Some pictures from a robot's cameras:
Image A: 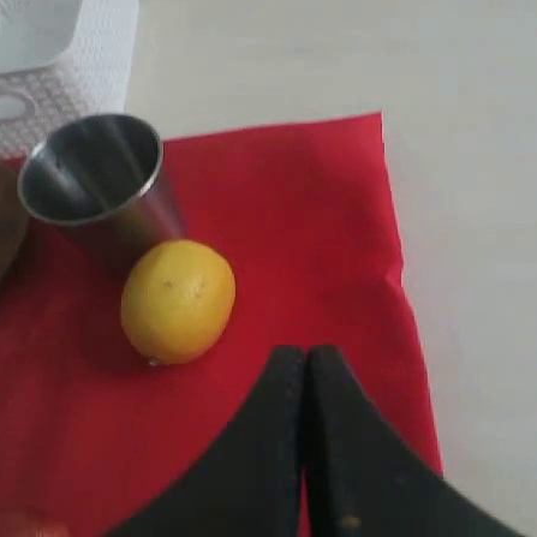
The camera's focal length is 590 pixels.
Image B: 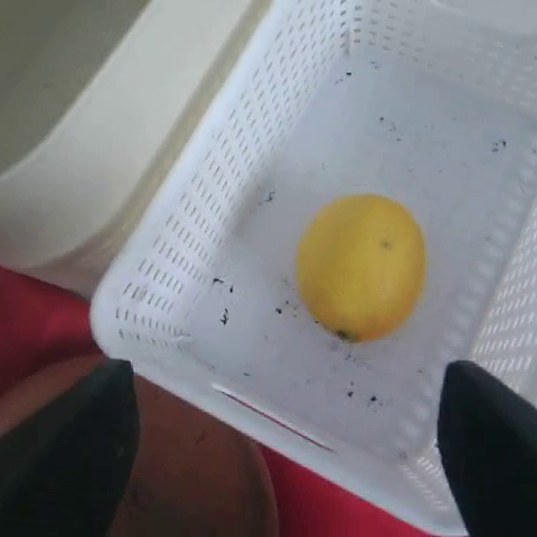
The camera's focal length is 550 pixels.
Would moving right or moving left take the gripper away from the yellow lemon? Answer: left
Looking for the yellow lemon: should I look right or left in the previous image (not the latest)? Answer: left
